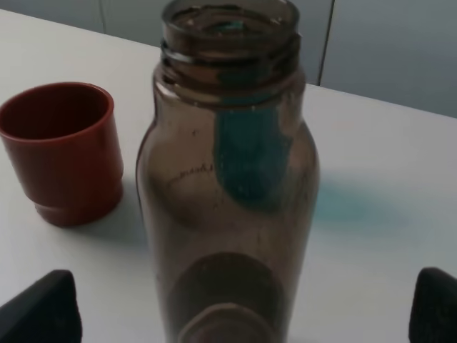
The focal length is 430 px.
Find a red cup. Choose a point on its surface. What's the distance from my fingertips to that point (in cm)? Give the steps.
Where the fingertips would meet: at (238, 280), depth ≈ 12.0 cm
Red cup: at (45, 153), depth ≈ 28.0 cm
Ahead = object depth − fingertip depth = 28.0 − 12.0 = 16.0 cm
Right of the fingertips ≈ -12.0 cm
Down from the fingertips ≈ -4.2 cm
Total distance = √(ahead² + right² + down²) = √(16.0² + (-12.0)² + (-4.2)²) = 20.4 cm
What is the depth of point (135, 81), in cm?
53.1
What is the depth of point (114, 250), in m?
0.327
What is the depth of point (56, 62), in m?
0.563
